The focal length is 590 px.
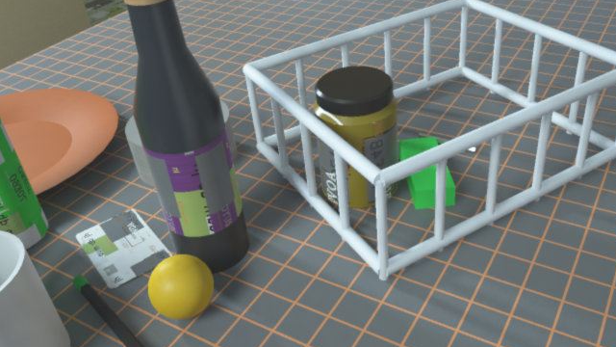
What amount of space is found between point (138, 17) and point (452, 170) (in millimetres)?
317

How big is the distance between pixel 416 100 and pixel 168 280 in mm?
368

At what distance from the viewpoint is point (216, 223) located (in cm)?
45.0

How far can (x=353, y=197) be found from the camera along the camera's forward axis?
50.8cm

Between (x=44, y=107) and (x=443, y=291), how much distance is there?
526 mm

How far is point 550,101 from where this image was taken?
1.475 feet

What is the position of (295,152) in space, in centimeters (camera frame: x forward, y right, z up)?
(60.5, -1.2, 2.1)

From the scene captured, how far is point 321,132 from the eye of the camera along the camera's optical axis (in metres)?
0.449

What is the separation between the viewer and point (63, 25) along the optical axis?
8.333ft

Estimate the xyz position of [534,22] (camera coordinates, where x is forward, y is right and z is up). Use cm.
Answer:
(57.2, 22.4, 14.9)

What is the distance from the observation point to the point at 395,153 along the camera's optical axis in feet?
1.652

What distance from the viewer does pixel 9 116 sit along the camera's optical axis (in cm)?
71.4

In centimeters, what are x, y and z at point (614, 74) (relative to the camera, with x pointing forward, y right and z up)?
(47.5, 25.2, 8.1)

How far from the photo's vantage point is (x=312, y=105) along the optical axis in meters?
0.681

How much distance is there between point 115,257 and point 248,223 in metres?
0.112

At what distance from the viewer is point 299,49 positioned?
574mm

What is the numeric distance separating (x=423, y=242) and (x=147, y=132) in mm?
222

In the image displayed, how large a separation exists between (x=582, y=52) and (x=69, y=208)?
1.630 ft
